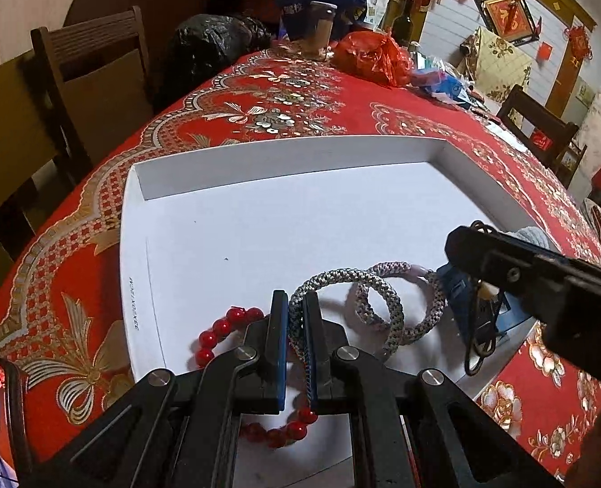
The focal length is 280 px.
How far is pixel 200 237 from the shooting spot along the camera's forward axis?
0.171 meters

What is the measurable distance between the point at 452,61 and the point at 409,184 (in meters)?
2.904

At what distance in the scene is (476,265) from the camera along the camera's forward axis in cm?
9.6

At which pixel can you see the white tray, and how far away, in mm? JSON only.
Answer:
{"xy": [278, 221], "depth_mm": 193}

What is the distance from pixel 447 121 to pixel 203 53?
64.4cm

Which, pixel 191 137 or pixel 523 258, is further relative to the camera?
pixel 191 137

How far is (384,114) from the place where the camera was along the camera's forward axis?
0.402 m

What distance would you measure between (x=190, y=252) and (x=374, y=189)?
16.6cm

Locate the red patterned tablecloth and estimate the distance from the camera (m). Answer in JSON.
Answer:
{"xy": [278, 95], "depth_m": 0.377}

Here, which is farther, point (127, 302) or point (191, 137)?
point (191, 137)

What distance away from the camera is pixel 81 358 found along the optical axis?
0.103 meters

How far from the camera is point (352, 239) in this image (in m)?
0.194

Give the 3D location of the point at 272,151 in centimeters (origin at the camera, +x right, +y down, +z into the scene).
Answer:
(-2.2, -7.3, 20.9)

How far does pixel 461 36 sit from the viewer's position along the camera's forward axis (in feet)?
5.858

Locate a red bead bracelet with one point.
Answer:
[224, 324]

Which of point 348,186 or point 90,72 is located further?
point 90,72

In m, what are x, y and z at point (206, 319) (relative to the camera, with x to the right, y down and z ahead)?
(-0.049, 0.040, 0.136)

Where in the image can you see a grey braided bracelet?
(343,277)

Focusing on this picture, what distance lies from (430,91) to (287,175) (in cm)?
59.5

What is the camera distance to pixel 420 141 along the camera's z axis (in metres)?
0.276

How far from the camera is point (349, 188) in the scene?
23.4 centimetres
